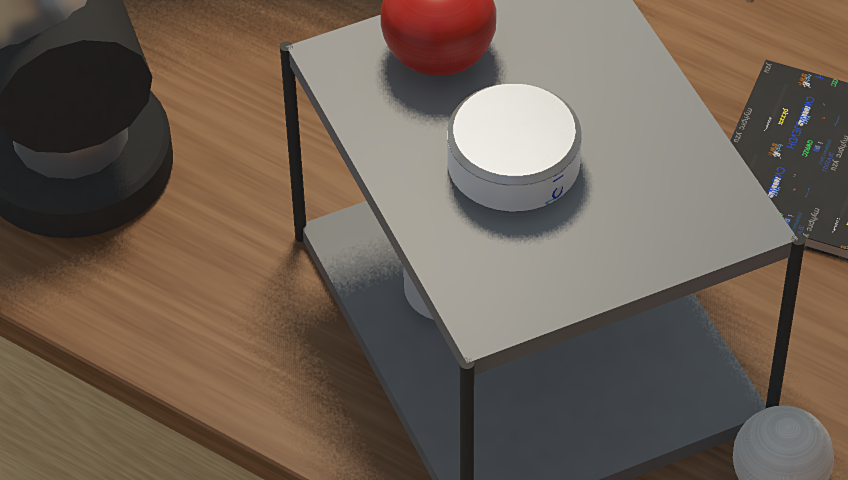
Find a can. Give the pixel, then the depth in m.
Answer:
(514,147), 1.662 m

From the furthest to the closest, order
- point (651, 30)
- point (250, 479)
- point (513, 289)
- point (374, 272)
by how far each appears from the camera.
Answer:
point (250, 479) > point (374, 272) > point (651, 30) > point (513, 289)

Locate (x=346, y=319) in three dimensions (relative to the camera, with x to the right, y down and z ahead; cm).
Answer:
(-5.5, 5.6, 187.5)

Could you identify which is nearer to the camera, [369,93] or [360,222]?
[369,93]

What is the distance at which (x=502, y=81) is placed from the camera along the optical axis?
5.721 feet

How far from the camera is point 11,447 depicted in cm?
283.9

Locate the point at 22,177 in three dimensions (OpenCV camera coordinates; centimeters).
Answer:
(-29.1, -4.5, 191.8)

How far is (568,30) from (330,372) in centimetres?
29.4

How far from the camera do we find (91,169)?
1.92 meters

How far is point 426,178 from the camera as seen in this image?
169.2 centimetres

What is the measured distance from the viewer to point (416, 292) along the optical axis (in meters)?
1.84

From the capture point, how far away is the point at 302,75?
1751 mm

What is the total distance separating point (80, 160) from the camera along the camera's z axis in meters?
1.90

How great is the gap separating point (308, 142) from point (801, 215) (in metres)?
0.37

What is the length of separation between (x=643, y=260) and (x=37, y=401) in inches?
53.45

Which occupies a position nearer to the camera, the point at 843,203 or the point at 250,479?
the point at 843,203

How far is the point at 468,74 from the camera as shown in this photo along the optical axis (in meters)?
1.75

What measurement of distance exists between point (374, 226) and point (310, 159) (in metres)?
0.09
